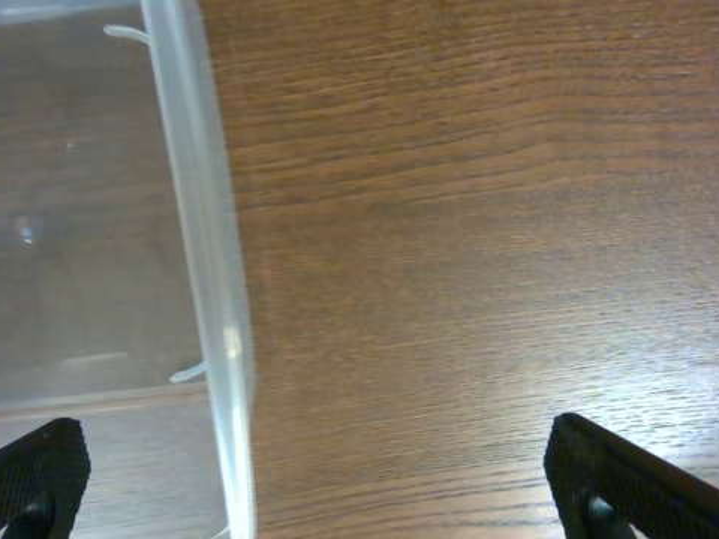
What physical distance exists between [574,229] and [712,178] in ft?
0.194

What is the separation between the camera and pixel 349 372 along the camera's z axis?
0.718 ft

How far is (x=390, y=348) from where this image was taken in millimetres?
218

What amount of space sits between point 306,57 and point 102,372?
0.161 m

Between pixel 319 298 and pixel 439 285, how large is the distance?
52 mm

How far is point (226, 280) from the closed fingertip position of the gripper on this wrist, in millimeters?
124

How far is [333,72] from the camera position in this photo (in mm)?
193

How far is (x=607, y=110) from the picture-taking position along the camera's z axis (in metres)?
0.203

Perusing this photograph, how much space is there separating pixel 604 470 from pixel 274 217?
0.502ft

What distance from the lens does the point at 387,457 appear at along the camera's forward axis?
0.749ft

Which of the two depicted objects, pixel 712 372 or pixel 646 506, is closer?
pixel 646 506

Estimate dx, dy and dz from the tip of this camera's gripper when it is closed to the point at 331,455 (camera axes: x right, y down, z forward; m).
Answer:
(-0.004, 0.053, 0.132)

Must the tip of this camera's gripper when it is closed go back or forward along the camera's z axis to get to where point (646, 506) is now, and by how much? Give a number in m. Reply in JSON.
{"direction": "back", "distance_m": 0.024}

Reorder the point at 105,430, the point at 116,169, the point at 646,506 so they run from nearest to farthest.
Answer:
the point at 646,506, the point at 116,169, the point at 105,430

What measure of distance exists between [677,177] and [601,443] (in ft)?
0.561

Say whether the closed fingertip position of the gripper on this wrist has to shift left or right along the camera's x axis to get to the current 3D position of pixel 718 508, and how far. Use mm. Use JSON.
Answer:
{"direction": "right", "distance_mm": 53}

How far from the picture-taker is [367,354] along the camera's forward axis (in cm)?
21.8

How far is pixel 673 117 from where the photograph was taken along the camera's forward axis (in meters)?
0.205

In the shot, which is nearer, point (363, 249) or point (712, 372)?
point (363, 249)

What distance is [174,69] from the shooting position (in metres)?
0.186

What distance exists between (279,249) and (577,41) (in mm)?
144

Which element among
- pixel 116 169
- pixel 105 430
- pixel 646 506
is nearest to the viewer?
pixel 646 506

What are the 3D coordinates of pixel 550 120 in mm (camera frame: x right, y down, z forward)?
(77, -60, 202)

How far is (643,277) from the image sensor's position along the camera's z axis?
0.219 meters

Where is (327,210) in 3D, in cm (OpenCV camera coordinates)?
(-1.4, -2.5, 20.4)

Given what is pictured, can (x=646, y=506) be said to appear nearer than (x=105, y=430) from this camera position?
Yes

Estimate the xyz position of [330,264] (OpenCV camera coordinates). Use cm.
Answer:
(-1.3, -0.2, 20.8)
